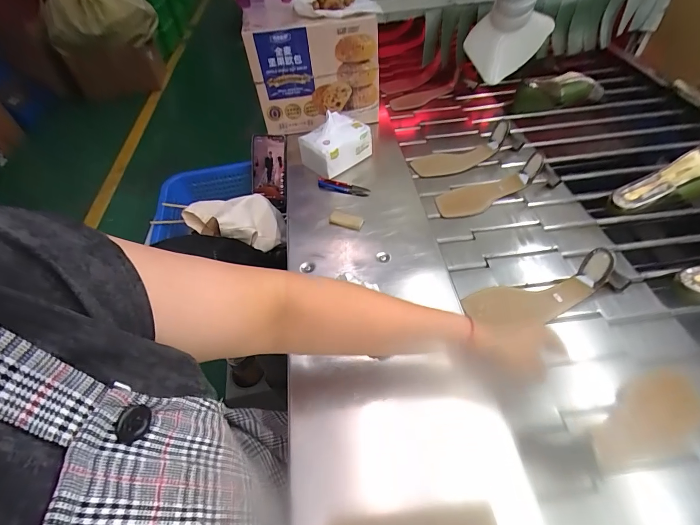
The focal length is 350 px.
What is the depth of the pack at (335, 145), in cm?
72.2
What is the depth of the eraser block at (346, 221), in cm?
62.7
